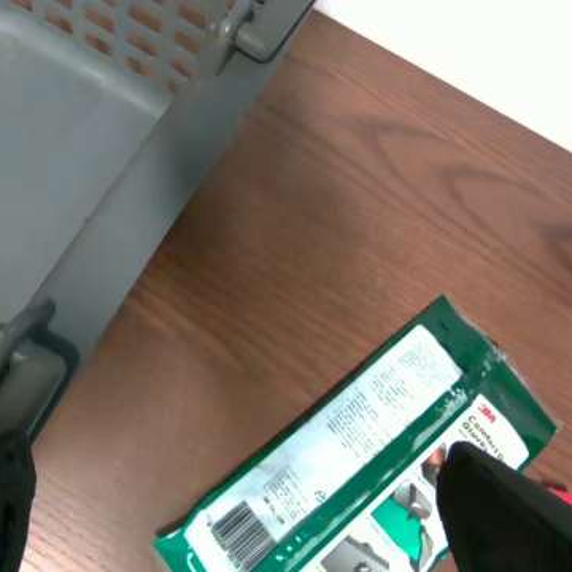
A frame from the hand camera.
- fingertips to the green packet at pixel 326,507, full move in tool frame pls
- Right 0.067 m, then down 0.222 m, then forward 0.181 m
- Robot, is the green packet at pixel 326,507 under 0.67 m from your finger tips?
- Yes
